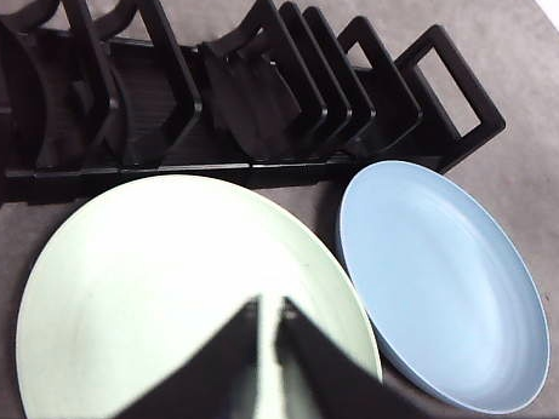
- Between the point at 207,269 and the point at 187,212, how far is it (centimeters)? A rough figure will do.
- About 4 cm, straight-line.
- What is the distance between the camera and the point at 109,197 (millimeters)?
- About 294 mm.
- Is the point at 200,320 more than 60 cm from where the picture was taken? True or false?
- false
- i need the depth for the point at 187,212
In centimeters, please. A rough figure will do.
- About 33 cm.
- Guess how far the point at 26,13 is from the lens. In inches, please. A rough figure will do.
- The depth is 12 in.
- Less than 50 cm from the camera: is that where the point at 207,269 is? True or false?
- true
